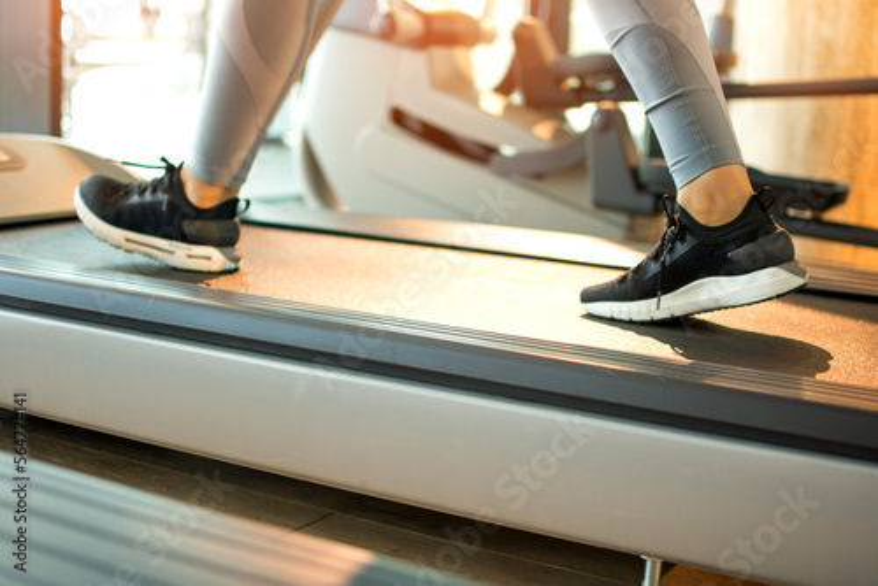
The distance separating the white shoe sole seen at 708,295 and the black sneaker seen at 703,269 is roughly 0.03 meters.
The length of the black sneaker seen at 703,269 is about 0.25 meters.
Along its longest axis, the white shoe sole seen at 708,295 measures 0.26 meters.
